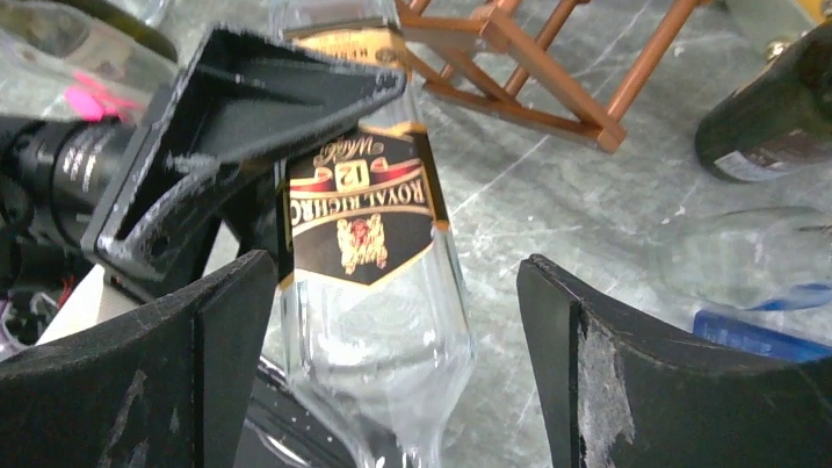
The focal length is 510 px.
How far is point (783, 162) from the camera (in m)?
0.334
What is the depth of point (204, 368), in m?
0.099
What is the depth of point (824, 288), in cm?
22.1
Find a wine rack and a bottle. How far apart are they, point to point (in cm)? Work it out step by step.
Wine rack: pixel (455, 37), depth ≈ 29.0 cm
Bottle: pixel (814, 113), depth ≈ 27.9 cm
Difference across the image ≈ 20.5 cm
Depth difference = 29.0 − 27.9 = 1.1 cm
Straight-line distance = √(difference across the image² + depth difference²) = √(20.5² + 1.1²) = 20.5 cm
